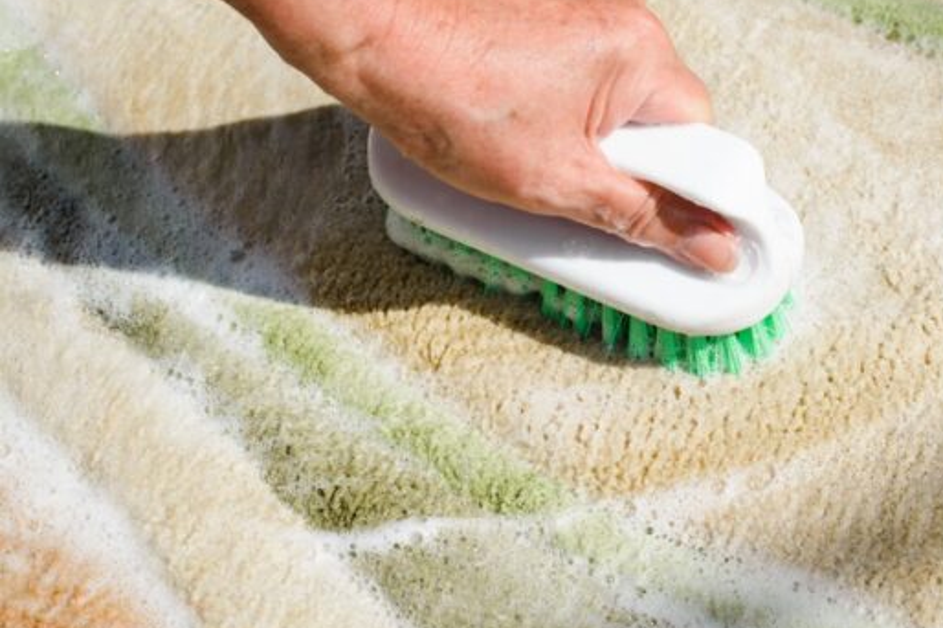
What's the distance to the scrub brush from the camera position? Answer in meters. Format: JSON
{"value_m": 0.808}
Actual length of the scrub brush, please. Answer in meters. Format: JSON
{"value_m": 0.140}
